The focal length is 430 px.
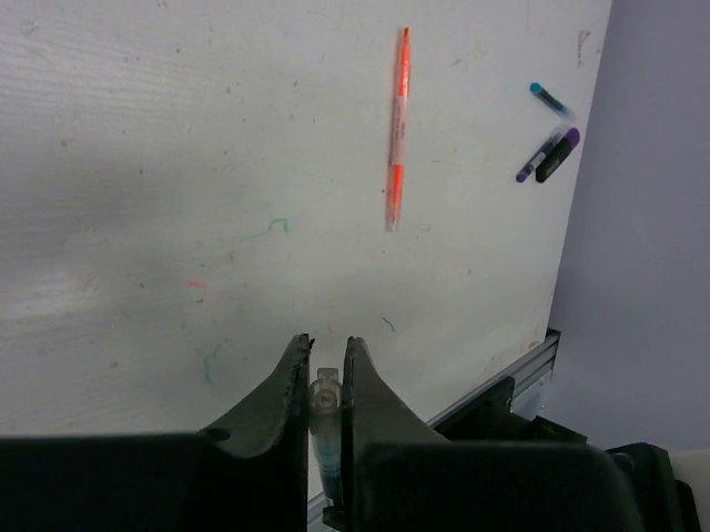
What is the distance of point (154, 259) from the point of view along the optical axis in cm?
21.2

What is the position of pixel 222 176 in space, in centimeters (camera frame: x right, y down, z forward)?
(-7.4, -4.9, 22.8)

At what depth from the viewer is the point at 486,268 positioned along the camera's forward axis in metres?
0.494

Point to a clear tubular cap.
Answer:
[323,392]

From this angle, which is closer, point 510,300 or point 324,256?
point 324,256

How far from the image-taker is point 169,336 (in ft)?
0.743

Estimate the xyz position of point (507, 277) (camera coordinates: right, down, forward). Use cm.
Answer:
(18.4, 1.0, 54.6)

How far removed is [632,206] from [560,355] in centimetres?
27.7

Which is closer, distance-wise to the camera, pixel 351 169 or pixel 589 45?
pixel 351 169

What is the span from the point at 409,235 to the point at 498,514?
1.119 feet

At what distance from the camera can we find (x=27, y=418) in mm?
186

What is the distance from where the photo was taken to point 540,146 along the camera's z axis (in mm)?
529

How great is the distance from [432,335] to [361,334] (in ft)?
0.370

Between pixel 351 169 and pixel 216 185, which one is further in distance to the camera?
pixel 351 169

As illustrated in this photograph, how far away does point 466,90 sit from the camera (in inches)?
14.95

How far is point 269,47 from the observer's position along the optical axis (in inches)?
9.07

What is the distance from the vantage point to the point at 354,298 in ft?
1.090
